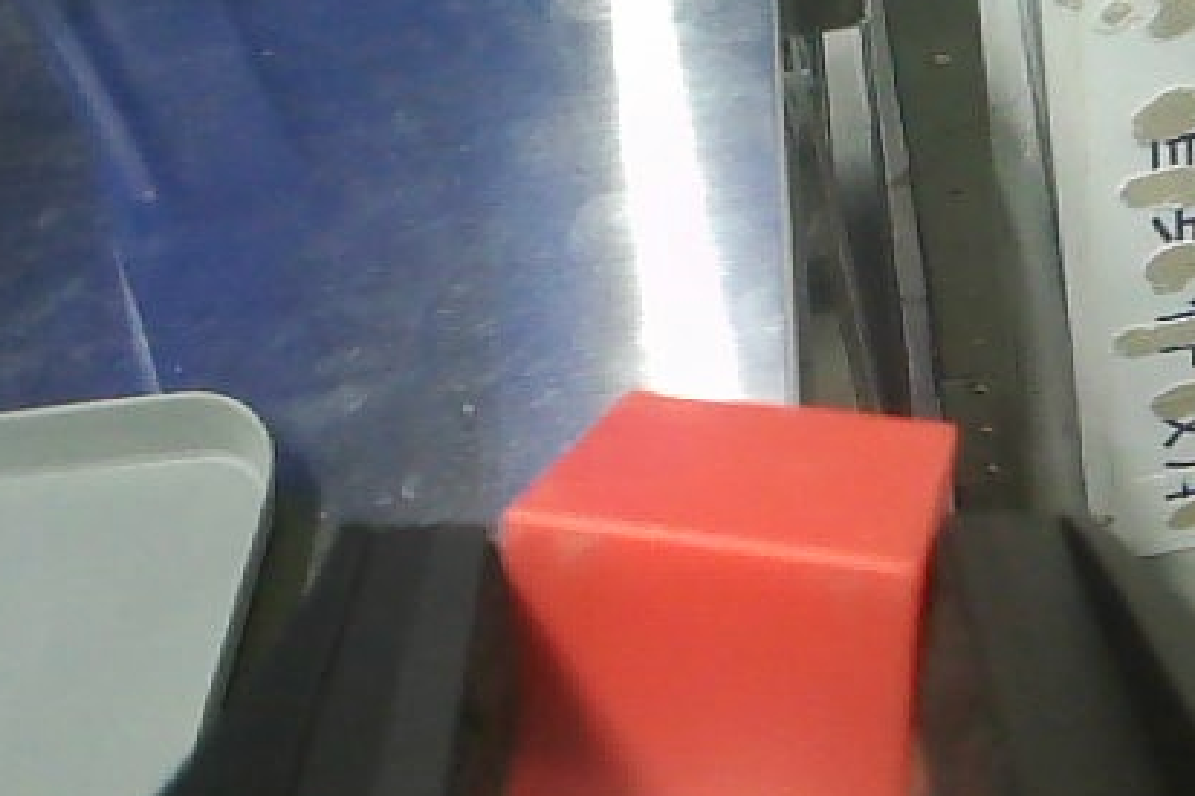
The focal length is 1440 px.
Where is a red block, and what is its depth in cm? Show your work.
Location: (716, 681)
Opposite edges: (518, 646), (918, 687)
Size in the image = √((918 - 518)² + (687 - 646)²) = 402 px
Physical size ≈ 3.0 cm
Depth = focal length × physical size / size in the image = 1440 × 3.0 / 402 = 10.7 cm
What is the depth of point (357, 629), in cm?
9.7
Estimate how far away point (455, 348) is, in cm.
38.9
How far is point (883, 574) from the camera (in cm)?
10.3
